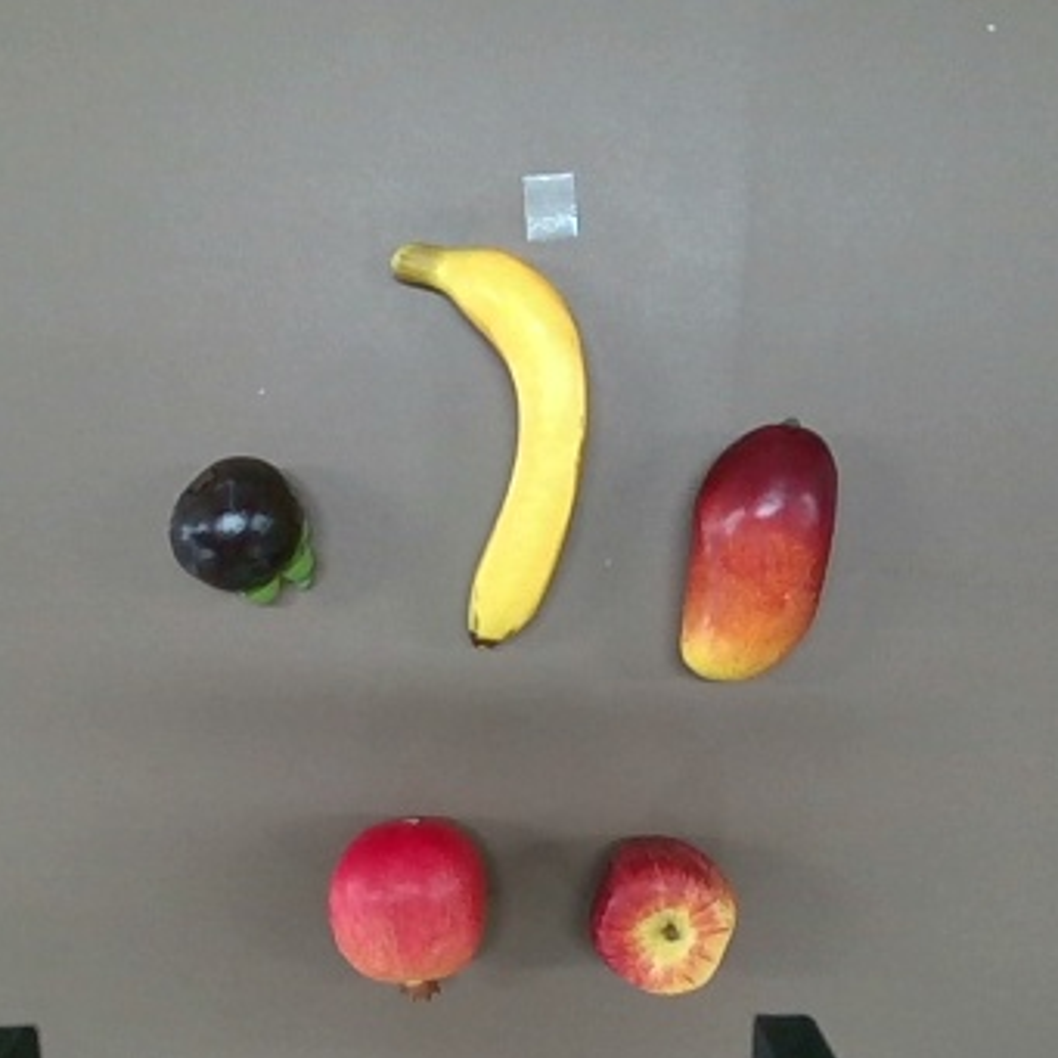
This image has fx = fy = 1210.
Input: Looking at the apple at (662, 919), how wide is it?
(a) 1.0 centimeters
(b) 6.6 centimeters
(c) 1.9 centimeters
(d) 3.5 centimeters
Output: b
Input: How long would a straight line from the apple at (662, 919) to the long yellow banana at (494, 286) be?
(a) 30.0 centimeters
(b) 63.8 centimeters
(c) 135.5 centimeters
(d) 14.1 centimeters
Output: a
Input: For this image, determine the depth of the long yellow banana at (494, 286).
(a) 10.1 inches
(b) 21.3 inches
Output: b
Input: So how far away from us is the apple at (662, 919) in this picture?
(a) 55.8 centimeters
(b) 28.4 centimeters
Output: a
